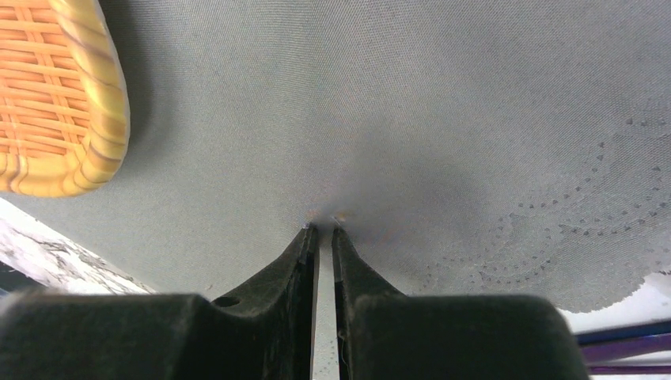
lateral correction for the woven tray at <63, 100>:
Left.
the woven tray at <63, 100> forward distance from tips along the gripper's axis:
3 centimetres.
